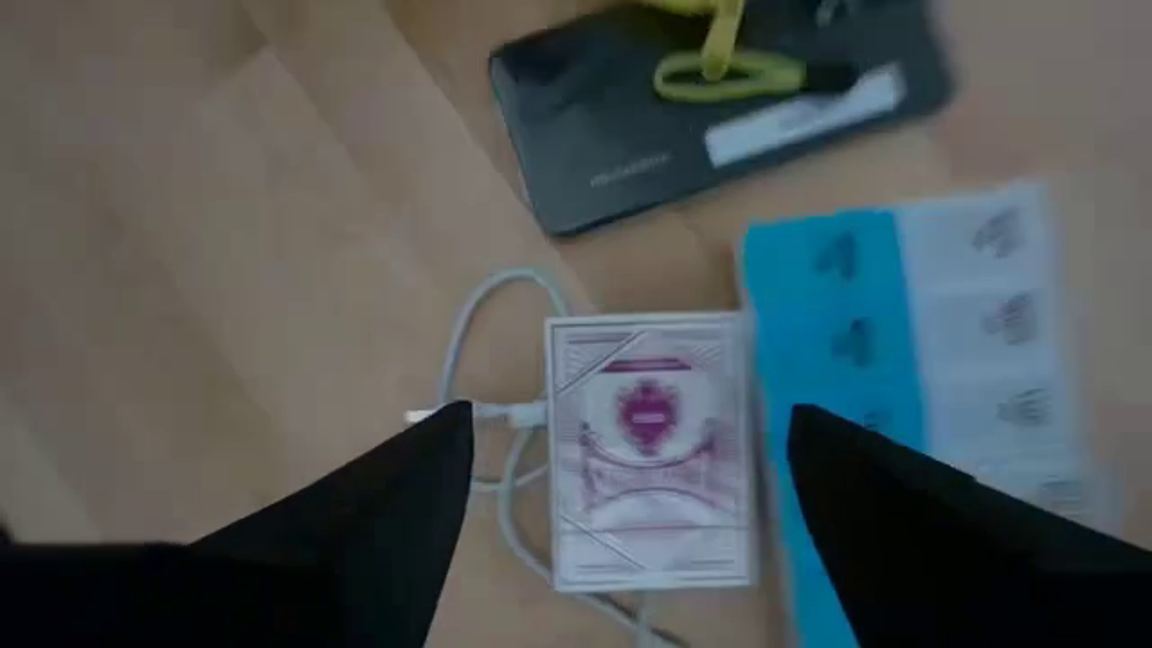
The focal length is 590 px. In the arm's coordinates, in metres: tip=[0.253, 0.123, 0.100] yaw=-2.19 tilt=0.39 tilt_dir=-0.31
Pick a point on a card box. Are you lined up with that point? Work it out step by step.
Card box: at (643, 449)
Where the gripper would land: (644, 385)
Error right in the image: about -0.001 m
Error up in the image: about -0.021 m
Image right, in the arm's axes = (cos(yaw), sin(yaw)) = (cos(-2.19), sin(-2.19)) = (-0.580, -0.814)
Image up, in the arm's axes = (-sin(yaw), cos(yaw)) = (0.814, -0.580)
Move = error right * image right + error up * image up = -0.001 * (-0.580, -0.814) + (-0.021) * (0.814, -0.580) = (-0.017, 0.013) m
New position = tip + move = (0.253, 0.123) + (-0.017, 0.013) = (0.236, 0.136) m
Distance to move = sqrt((-0.017)^2 + 0.013^2) = 0.021 m
Lined up (within 0.02 m)? 0.021 >= 0.02, so no
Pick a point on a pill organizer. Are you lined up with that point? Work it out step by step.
Pill organizer: at (936, 342)
Where the gripper would land: (644, 385)
Error right in the image: about 0.101 m
Error up in the image: about 0.014 m
Image right, in the arm's axes = (cos(yaw), sin(yaw)) = (cos(-2.19), sin(-2.19)) = (-0.580, -0.814)
Image up, in the arm's axes = (-sin(yaw), cos(yaw)) = (0.814, -0.580)
Move = error right * image right + error up * image up = 0.101 * (-0.580, -0.814) + 0.014 * (0.814, -0.580) = (-0.047, -0.090) m
New position = tip + move = (0.253, 0.123) + (-0.047, -0.090) = (0.206, 0.033) m
Distance to move = sqrt((-0.047)^2 + (-0.090)^2) = 0.102 m
Lined up (within 0.02 m)? 0.102 >= 0.02, so no
